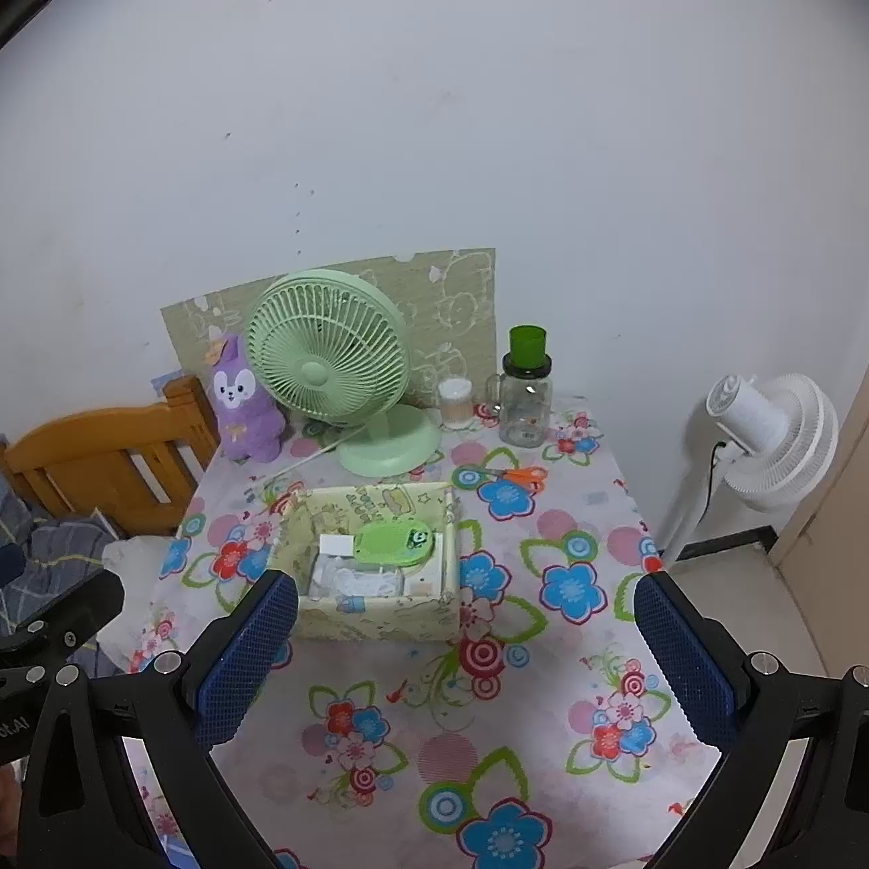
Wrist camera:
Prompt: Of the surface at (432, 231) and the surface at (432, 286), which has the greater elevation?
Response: the surface at (432, 231)

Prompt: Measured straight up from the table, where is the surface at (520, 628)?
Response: 0 millimetres

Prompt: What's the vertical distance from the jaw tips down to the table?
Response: 318 millimetres

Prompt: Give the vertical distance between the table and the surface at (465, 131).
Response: 477 millimetres

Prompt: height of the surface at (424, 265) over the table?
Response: 264 millimetres

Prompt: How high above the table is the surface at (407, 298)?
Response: 210 millimetres

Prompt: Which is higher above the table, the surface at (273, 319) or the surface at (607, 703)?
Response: the surface at (273, 319)

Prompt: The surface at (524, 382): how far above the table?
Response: 120 millimetres

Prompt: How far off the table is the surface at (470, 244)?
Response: 293 millimetres

